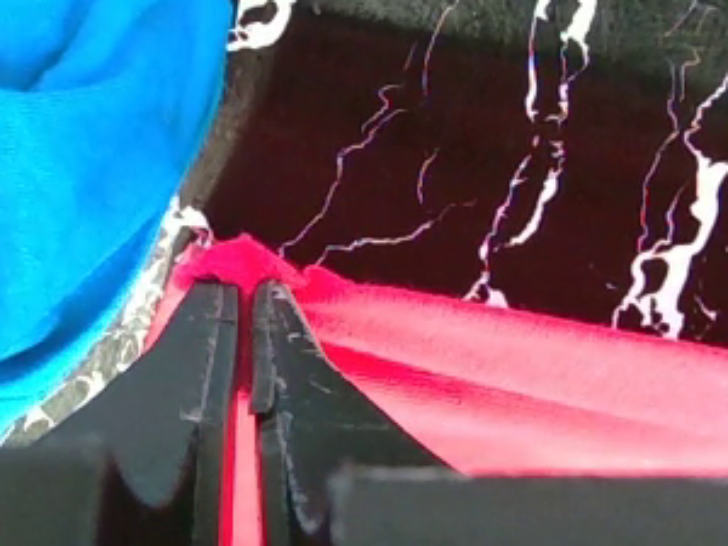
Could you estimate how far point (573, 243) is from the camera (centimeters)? 31 centimeters
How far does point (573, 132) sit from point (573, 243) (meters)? 0.04 meters
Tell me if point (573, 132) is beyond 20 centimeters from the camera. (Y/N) Y
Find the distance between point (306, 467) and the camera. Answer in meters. 0.08 meters
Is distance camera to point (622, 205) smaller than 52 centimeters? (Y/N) Y
